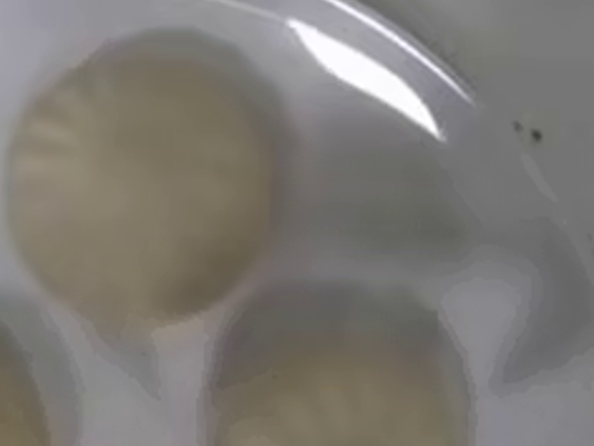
Query: Where along the depth axis is the point at (361, 215), counting from the camera (m)?
Result: 0.261 metres
Query: For the log: distance between the point at (305, 409) and the point at (154, 79) (m)?
Result: 0.110 metres
Query: What's the depth to the point at (305, 409) (m)?
Result: 0.247 metres
Query: Give me the range from the camera to the point at (363, 422). [m]
Result: 0.253 metres
Query: Are the camera and the point at (167, 328) separated by more than 0.2 metres? Reply YES or NO.
Result: YES
